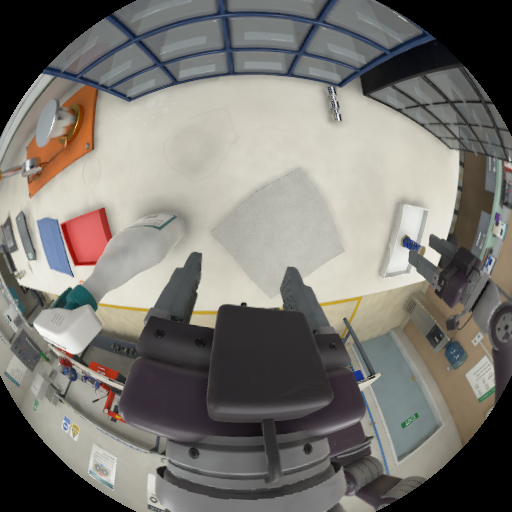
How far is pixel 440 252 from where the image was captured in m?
0.190

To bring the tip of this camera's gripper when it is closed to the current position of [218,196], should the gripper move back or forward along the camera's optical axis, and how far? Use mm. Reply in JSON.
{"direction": "forward", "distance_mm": 115}

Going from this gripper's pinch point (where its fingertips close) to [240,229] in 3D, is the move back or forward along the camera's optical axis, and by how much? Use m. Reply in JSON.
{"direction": "forward", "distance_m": 0.141}

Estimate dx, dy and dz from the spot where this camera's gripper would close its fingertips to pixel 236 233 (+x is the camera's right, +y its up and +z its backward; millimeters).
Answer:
(-23, 55, -143)

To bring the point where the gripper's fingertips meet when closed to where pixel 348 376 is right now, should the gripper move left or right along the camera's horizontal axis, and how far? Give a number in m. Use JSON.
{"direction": "right", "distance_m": 0.052}

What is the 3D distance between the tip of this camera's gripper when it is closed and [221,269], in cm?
19.1

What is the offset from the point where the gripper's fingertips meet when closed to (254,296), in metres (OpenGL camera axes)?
(0.008, -0.076, -0.220)

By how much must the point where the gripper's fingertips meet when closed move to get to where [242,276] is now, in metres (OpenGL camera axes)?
(-0.016, -0.027, -0.193)

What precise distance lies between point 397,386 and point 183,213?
3.015 meters

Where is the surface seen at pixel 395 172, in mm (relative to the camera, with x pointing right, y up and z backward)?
(306, 183, -252)

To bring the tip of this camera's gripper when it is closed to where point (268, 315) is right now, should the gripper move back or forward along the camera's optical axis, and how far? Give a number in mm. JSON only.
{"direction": "back", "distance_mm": 104}

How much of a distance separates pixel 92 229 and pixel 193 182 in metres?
0.289

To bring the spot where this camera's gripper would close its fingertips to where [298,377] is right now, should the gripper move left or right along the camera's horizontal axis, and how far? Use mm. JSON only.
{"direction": "right", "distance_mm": 22}

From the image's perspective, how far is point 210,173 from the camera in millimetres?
252

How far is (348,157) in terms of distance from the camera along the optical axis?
0.245m

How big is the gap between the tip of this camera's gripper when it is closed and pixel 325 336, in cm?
9.8

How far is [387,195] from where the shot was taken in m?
0.278

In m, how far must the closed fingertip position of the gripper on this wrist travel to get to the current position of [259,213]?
0.158

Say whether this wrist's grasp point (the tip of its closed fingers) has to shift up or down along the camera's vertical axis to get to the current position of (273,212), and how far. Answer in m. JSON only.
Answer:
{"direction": "up", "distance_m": 0.091}

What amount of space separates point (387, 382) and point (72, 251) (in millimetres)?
3160
